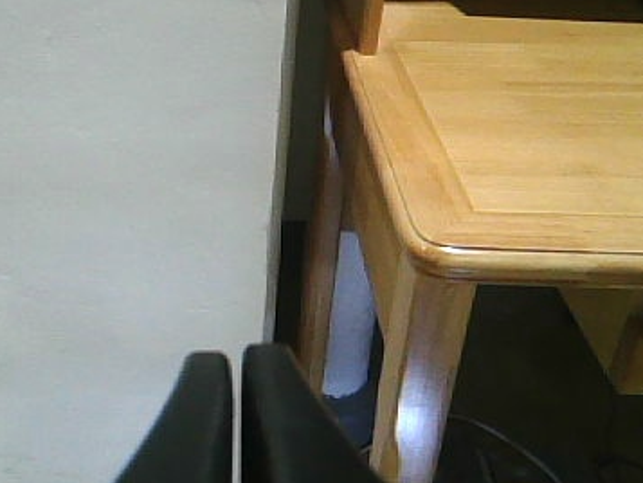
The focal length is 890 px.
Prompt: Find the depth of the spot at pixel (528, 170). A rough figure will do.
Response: From where the picture was taken, the spot at pixel (528, 170) is about 62 cm away.

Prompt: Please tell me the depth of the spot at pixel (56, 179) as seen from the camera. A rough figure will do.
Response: From where the picture was taken, the spot at pixel (56, 179) is about 80 cm away.

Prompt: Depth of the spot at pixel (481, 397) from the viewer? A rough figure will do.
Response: In this image, the depth of the spot at pixel (481, 397) is roughly 153 cm.

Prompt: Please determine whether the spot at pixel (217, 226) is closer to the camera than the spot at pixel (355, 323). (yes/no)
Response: Yes.

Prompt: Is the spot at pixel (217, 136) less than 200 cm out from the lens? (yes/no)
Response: Yes.

